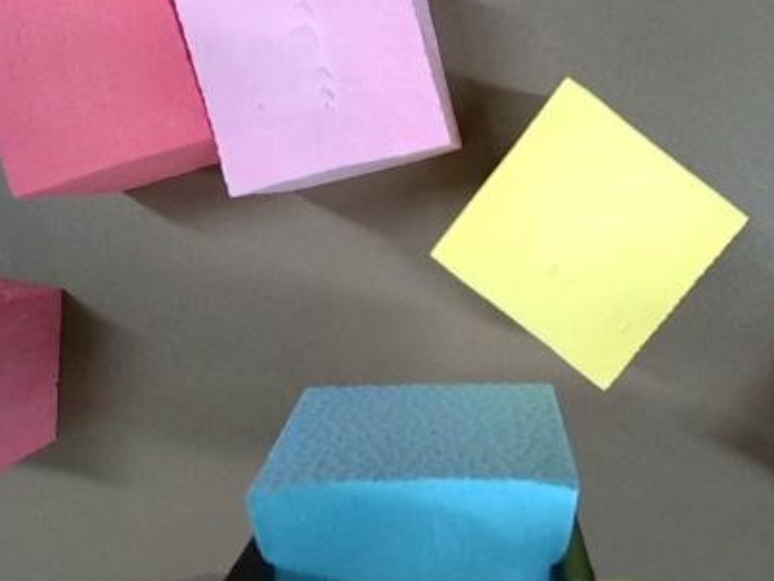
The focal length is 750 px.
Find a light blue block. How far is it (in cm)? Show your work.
Pixel: (412, 509)
Edges: (273, 562), (554, 562)
Size in pixels = 554 - 273 = 281 px
True size ~ 5.0 cm
Distance from the camera = focal length * true size / size in pixels = 750 * 5.0 / 281 = 13.3 cm
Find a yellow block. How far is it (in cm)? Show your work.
Pixel: (587, 236)
Edges: (499, 166), (675, 304)
Size in pixels = sqrt((675 - 499)**2 + (304 - 166)**2) = 224 px
True size ~ 6.0 cm
Distance from the camera = focal length * true size / size in pixels = 750 * 6.0 / 224 = 20.1 cm
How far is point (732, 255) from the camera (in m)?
0.257
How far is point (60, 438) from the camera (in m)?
0.282
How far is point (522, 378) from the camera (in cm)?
26.8
